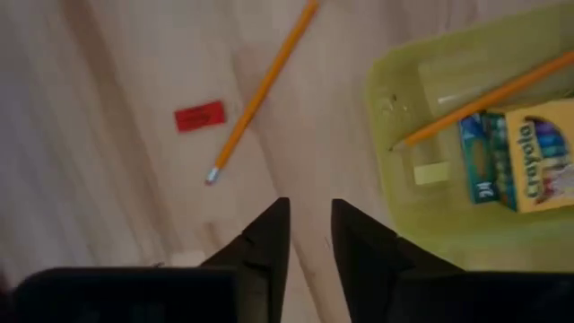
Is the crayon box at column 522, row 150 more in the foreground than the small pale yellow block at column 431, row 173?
Yes.

